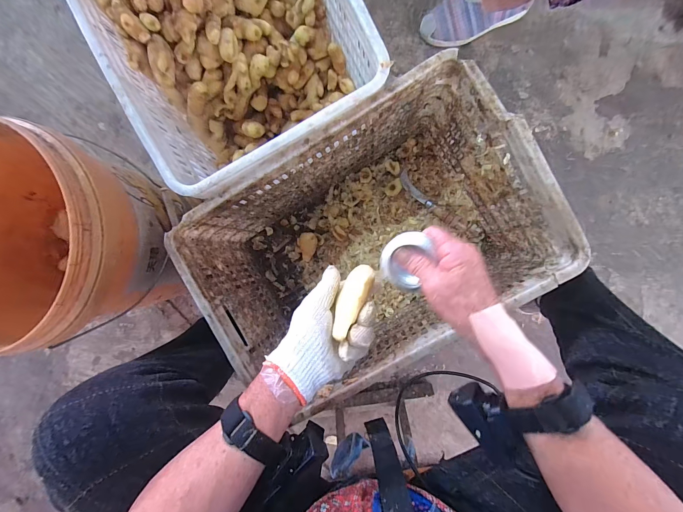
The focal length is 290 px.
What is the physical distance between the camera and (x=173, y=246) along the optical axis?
1.447 ft

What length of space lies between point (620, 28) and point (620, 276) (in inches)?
21.48

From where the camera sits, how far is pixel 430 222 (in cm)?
62.6

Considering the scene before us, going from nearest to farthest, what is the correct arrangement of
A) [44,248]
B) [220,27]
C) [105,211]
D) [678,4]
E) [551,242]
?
[105,211] < [551,242] < [220,27] < [44,248] < [678,4]

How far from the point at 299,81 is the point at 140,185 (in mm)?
349

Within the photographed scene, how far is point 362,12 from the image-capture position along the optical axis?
0.39 meters

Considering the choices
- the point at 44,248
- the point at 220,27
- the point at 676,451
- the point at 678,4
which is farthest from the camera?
the point at 678,4

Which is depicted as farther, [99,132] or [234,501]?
[99,132]

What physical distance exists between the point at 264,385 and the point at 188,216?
0.28 metres

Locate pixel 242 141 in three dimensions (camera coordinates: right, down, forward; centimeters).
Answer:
(-21.4, -25.0, 63.0)

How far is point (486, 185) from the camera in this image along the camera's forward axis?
1.663ft

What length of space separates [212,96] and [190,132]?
0.10 meters

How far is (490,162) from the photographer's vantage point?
0.47 metres

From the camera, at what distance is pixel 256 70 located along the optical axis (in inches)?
20.07

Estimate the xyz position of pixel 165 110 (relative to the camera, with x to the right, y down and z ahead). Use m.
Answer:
(-0.324, -0.269, 0.535)

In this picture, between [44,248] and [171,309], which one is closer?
[44,248]

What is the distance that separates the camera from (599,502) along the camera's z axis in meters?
0.21

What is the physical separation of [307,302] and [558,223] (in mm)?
359

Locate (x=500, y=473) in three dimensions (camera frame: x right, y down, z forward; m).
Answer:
(0.179, 0.245, 0.327)

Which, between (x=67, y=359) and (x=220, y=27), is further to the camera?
(x=67, y=359)

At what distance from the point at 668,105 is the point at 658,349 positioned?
637 millimetres

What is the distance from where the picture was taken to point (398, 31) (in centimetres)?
67.0

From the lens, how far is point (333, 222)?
0.66 m
